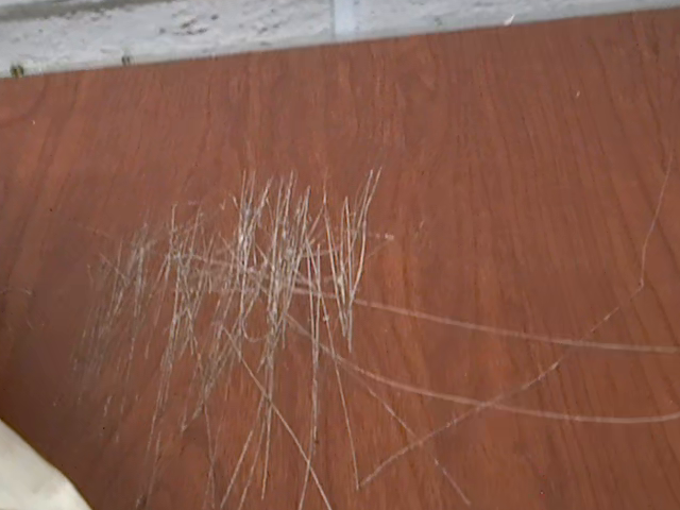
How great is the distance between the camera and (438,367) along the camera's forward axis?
25.6 cm

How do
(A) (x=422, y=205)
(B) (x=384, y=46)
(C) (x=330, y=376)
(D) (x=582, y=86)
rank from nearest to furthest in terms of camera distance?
(C) (x=330, y=376)
(A) (x=422, y=205)
(D) (x=582, y=86)
(B) (x=384, y=46)

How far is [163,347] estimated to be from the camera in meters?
0.270

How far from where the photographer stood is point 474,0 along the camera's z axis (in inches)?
17.83

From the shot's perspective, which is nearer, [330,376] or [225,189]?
[330,376]

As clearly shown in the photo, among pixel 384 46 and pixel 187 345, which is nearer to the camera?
pixel 187 345

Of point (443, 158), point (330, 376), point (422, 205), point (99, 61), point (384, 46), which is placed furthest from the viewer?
point (99, 61)

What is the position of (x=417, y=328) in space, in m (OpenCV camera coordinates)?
(0.027, 0.027, 0.270)

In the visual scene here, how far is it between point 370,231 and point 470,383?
0.279 feet

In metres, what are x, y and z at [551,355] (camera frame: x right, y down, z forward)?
(0.073, 0.034, 0.258)

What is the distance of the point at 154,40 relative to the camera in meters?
0.458

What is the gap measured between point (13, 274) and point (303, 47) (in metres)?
0.201

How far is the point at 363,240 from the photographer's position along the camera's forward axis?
0.307 meters

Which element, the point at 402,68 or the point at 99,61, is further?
the point at 99,61

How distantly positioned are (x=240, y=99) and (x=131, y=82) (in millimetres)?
68

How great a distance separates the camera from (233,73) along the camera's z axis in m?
0.410

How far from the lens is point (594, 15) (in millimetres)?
418

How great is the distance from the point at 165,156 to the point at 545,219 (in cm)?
18.1

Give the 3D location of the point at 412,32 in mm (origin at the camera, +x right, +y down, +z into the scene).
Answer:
(40, -120, 462)

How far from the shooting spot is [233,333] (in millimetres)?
274

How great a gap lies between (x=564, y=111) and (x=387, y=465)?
20.4 centimetres

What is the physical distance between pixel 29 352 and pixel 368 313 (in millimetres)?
135

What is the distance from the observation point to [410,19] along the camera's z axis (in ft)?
1.499
